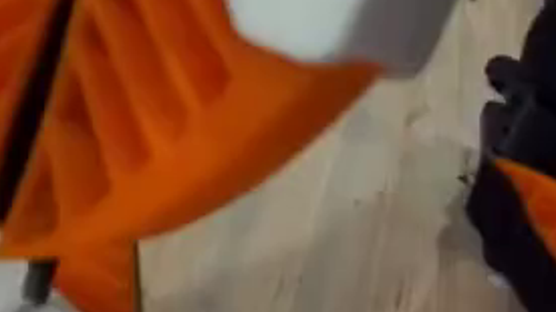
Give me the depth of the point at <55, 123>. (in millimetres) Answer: around 114mm
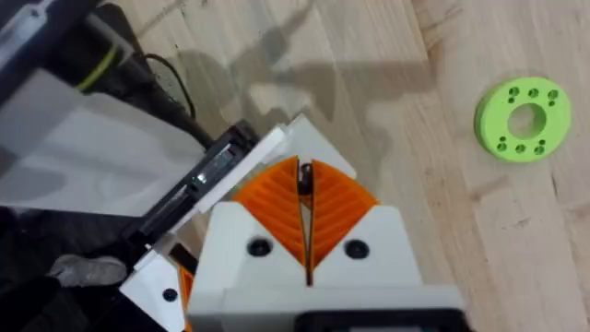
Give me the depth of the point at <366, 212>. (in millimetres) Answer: around 158mm
